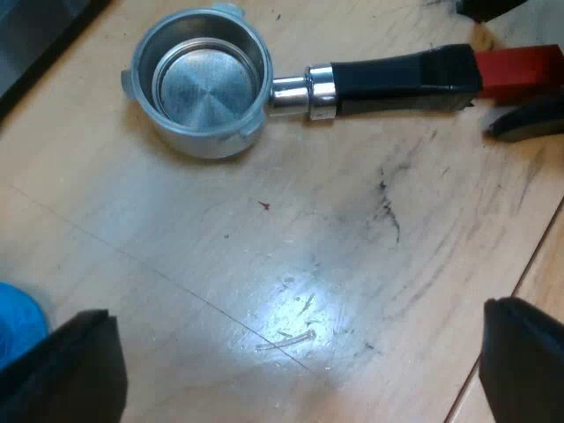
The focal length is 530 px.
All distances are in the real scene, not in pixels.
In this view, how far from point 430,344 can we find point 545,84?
13.9 centimetres

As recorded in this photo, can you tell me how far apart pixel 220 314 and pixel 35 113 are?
130mm

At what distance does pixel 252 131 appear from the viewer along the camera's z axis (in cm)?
23.2

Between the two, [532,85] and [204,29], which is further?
[532,85]

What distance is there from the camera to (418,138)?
276 mm

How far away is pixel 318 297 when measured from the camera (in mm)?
249

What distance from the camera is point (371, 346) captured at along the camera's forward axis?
24.6 centimetres

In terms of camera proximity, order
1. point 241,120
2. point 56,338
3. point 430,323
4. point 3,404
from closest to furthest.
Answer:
1. point 3,404
2. point 56,338
3. point 241,120
4. point 430,323

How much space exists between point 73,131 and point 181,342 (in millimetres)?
112

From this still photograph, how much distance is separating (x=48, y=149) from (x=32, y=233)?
0.133 feet

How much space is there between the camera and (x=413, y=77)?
255 millimetres

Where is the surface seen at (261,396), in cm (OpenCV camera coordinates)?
(-1.2, 7.5, 23.4)

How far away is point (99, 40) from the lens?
26.9 cm

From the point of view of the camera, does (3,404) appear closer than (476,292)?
Yes

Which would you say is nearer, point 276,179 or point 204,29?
point 204,29

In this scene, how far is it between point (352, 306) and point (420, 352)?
3.7 centimetres

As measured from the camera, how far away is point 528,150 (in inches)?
11.09

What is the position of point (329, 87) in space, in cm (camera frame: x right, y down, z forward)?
(1.9, -6.4, 25.0)

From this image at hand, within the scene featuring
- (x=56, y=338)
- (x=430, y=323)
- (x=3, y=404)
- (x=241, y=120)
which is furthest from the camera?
(x=430, y=323)

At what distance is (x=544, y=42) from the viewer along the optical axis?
11.83 inches

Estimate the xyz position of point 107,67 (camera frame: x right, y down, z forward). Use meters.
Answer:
(-0.090, -0.078, 0.266)

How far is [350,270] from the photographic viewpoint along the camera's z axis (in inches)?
10.00

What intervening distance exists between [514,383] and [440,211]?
16.9cm
